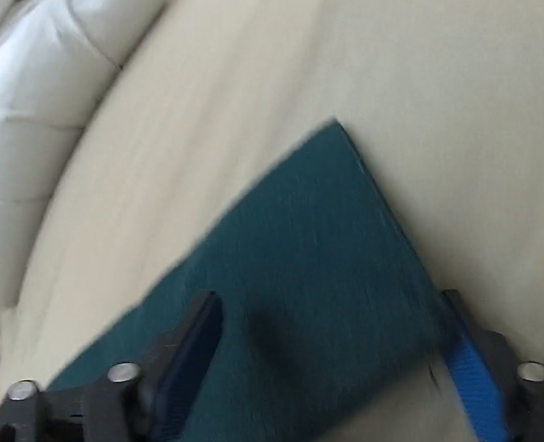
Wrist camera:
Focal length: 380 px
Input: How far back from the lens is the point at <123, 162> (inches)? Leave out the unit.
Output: 14.0
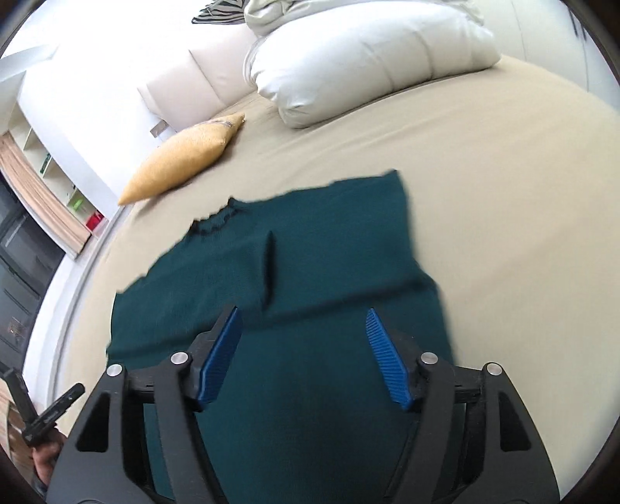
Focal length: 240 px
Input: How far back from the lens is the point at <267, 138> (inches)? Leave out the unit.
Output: 21.6
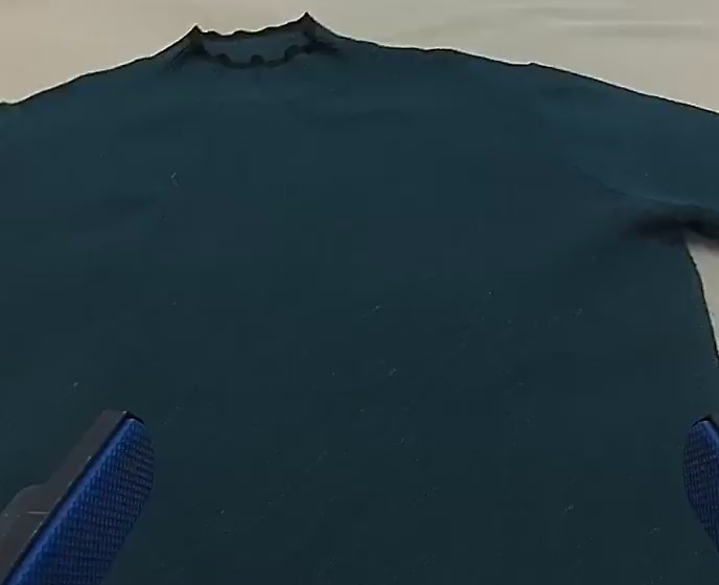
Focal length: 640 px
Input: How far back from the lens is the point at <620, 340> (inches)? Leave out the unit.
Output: 12.0
